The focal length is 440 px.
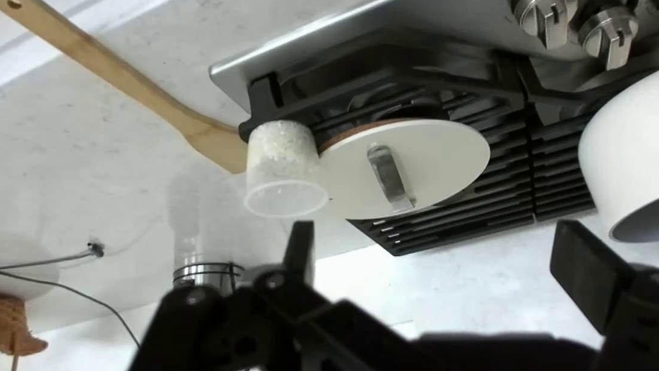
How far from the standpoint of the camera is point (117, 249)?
2.383 ft

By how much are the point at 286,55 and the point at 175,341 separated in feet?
1.031

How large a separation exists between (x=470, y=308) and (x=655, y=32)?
501 mm

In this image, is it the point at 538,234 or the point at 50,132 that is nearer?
the point at 50,132

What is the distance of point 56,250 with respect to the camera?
69.9 cm

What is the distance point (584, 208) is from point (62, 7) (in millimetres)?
698

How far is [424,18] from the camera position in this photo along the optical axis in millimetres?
355

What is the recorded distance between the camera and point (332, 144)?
0.392 metres

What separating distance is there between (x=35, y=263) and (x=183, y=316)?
2.534 feet

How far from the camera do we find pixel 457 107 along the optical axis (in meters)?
0.391

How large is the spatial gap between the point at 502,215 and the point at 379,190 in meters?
0.281

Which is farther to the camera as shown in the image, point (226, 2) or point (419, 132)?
point (419, 132)

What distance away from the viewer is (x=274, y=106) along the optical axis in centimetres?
37.2

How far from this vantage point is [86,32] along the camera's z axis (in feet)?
1.131

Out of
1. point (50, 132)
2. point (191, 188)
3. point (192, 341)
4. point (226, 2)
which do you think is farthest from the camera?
point (191, 188)

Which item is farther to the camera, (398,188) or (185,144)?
(185,144)

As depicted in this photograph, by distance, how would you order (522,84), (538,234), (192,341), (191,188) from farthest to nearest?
1. (538,234)
2. (191,188)
3. (522,84)
4. (192,341)

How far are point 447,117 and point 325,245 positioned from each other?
480 mm

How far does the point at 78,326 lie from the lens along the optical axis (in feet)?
3.655

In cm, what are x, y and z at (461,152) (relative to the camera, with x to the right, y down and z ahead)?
(13.1, -3.3, 43.2)

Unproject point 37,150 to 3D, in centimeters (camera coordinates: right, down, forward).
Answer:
(-29.5, -3.5, 46.1)

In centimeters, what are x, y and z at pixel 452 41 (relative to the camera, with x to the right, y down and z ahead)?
(10.6, -12.4, 37.6)

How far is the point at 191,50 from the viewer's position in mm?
364
